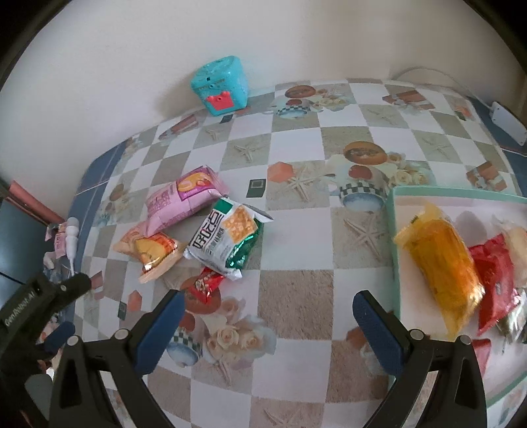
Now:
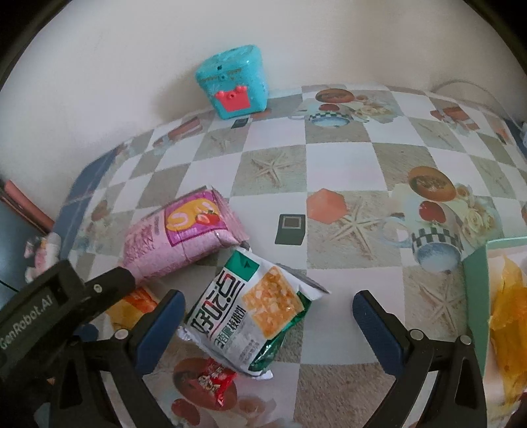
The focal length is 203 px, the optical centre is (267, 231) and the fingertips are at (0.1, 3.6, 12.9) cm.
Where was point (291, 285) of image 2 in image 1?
[250, 214]
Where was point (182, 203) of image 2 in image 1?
[188, 175]
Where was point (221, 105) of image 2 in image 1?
[212, 106]
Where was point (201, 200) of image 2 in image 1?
[199, 173]
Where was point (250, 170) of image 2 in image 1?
[232, 153]
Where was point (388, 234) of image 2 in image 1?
[321, 187]
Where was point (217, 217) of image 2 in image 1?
[209, 182]
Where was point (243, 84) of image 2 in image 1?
[227, 90]
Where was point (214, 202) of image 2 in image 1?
[208, 174]
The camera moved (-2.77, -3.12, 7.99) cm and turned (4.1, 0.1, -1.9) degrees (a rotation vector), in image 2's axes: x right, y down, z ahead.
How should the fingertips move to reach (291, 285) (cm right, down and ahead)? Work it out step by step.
In image 1: (250, 214)
Lens distortion: small
Without the rotation = (250, 214) rotated by (-4.1, -0.1, 1.9) degrees = (250, 228)
Parallax in y = 228 - 285 = -57 px
Pixels from centre = 228 - 231 = -3 px
Depth = (focal length * move down - pixels from centre * move ahead) / parallax = (203 * (-3.12) - (-3) * 7.99) / (-57) = (-633.36 - (-23.97)) / (-57) = -609.39 / (-57) = 10.7 cm
Right of the camera = (x - centre x) * depth / focal length = (291 - 267) * 10.7 / 203 = 1.3 cm
Down from the camera = (y - centre y) * depth / focal length = (285 - 231) * 10.7 / 203 = 2.8 cm
From the fingertips = (right, down, depth) - fingertips = (1.3, 2.8, 10.7) - (0.1, 3.6, 12.9) = (1.2, -0.8, -2.2) cm
Between the fingers? maybe
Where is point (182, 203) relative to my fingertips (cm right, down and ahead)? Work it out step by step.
In image 1: (188, 175)
Lens distortion: too large to triangulate
Estimated depth: about 13.8 cm
Right of the camera: about -6.1 cm
Down from the camera: about -2.1 cm
From the fingertips = (right, down, depth) - fingertips = (-6.1, -2.1, 13.8) - (0.1, 3.6, 12.9) = (-6.2, -5.7, 0.9) cm
Between the fingers? no
